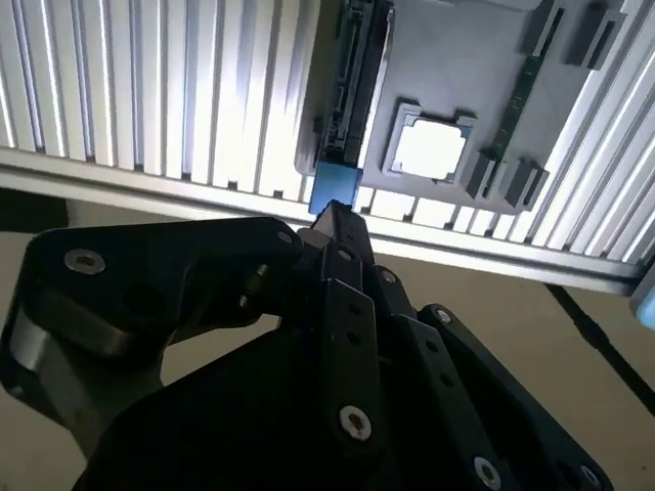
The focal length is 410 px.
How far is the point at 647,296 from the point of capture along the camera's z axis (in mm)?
372

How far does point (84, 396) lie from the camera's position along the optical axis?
0.064 meters

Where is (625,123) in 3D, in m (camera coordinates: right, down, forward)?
(0.243, -0.097, 0.324)

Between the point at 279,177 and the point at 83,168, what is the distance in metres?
0.169

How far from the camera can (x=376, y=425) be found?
67 millimetres

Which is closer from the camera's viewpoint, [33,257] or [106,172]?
[33,257]

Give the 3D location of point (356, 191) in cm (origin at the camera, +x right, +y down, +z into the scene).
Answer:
(1.4, -2.3, 18.4)

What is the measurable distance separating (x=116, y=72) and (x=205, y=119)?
0.238 feet

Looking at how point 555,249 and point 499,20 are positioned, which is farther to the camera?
point 555,249

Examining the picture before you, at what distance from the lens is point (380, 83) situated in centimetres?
17.1

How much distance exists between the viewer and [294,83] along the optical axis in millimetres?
309

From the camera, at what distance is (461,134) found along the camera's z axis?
12.35 inches

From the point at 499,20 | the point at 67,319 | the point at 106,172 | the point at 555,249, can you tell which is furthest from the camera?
the point at 555,249

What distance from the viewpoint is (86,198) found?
0.359 meters

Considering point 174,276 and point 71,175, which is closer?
point 174,276

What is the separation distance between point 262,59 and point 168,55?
7.0 centimetres

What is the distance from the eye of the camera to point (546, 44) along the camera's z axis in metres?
0.270

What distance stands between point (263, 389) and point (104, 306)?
3.1 centimetres

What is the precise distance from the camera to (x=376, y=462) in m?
0.063

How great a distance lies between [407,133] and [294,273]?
0.229 meters

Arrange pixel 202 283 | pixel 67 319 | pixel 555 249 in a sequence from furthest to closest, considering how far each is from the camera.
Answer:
pixel 555 249
pixel 202 283
pixel 67 319

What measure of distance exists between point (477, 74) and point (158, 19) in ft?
0.773

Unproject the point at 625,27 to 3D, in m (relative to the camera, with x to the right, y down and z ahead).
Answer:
(0.217, -0.156, 0.291)
